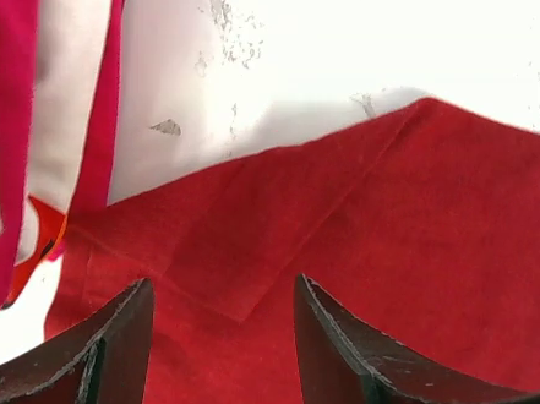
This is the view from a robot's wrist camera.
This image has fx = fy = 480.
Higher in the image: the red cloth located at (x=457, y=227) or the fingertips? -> the red cloth located at (x=457, y=227)
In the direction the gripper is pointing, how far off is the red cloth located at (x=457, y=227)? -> 32 millimetres
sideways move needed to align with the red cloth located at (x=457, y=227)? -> right: 87 millimetres
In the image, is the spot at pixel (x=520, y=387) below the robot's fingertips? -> yes
